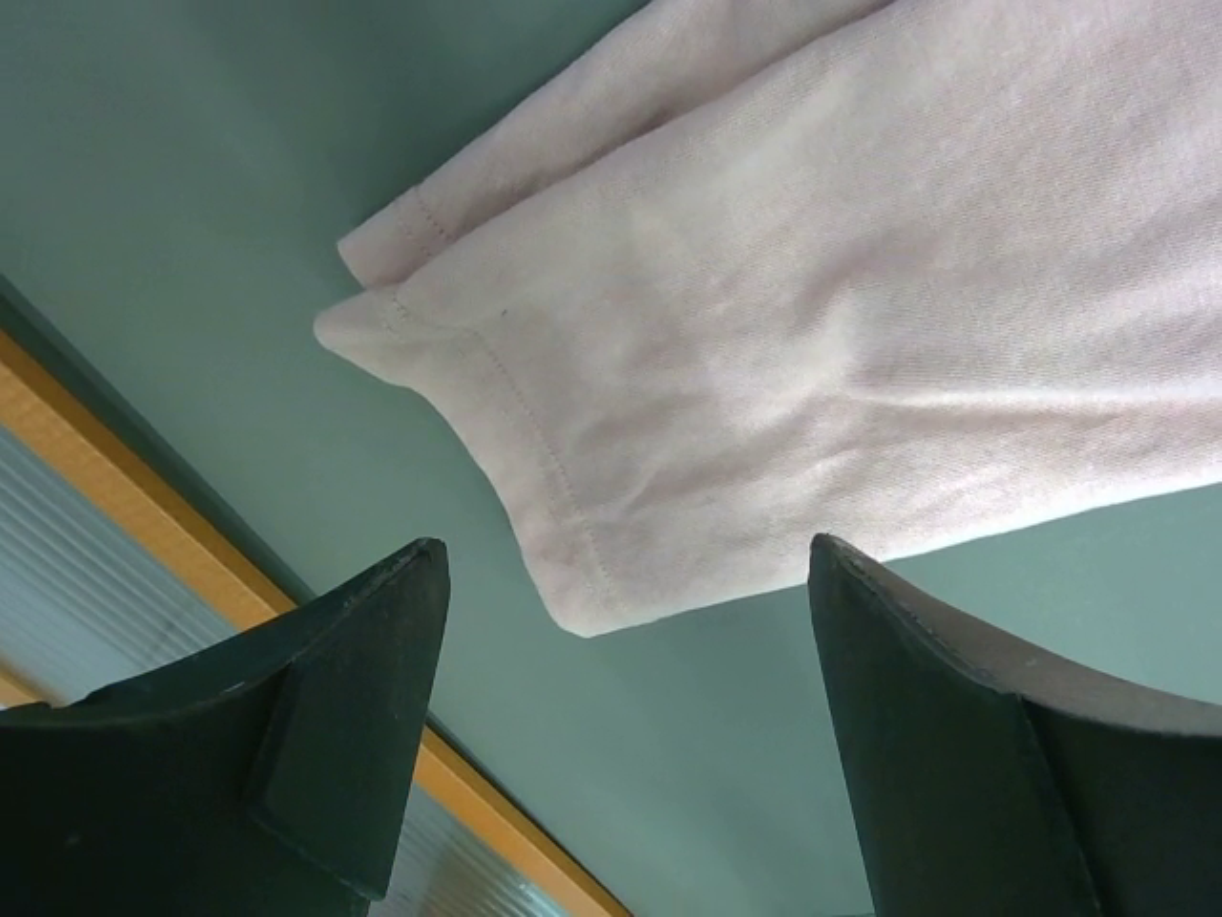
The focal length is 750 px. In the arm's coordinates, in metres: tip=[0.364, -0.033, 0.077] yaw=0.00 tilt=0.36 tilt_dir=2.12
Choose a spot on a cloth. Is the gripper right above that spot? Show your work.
Cloth: pixel (871, 281)
Going straight down, the gripper lands at: (670, 417)
Error right in the image: about 0.044 m
Error up in the image: about 0.040 m
Image right, in the arm's axes = (cos(yaw), sin(yaw)) = (cos(0.00), sin(0.00)) = (1.000, 0.000)
Image up, in the arm's axes = (-sin(yaw), cos(yaw)) = (0.000, 1.000)
Move = error right * image right + error up * image up = 0.044 * (1.000, 0.000) + 0.040 * (0.000, 1.000) = (0.044, 0.040) m
Target = tip + move = (0.364, -0.033) + (0.044, 0.040) = (0.408, 0.007) m
Distance to move = sqrt(0.044^2 + 0.040^2) = 0.059 m
Lined up (within 0.02 m)? 0.059 >= 0.02, so no
